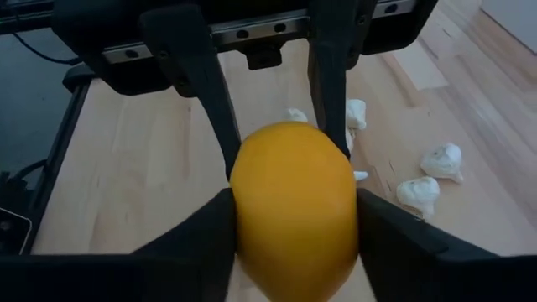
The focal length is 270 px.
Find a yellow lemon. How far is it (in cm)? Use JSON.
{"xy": [291, 181], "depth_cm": 8.8}
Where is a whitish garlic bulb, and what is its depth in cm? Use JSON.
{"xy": [440, 164], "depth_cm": 24.0}
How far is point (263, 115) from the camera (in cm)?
32.4
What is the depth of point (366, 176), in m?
0.26
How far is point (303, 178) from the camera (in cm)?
8.8
